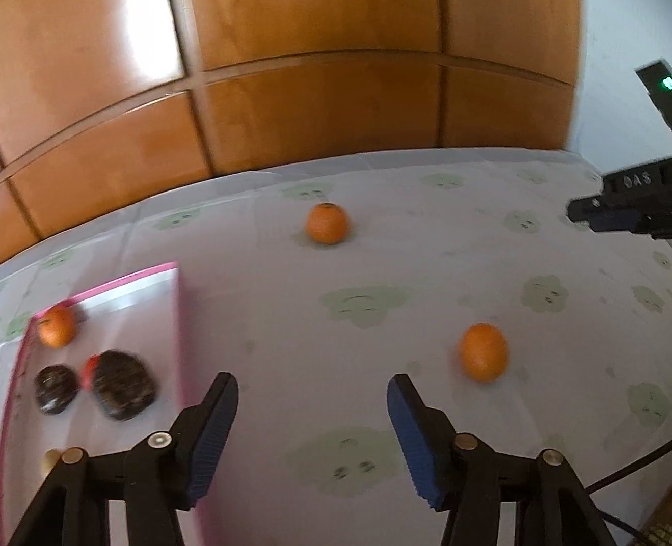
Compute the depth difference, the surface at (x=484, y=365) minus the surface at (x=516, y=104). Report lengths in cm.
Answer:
-29.4
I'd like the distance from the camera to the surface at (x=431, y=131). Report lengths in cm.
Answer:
48.9
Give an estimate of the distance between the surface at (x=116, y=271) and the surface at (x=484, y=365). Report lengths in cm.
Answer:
36.6
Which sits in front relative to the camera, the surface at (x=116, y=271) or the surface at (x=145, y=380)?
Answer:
surface at (x=145, y=380)
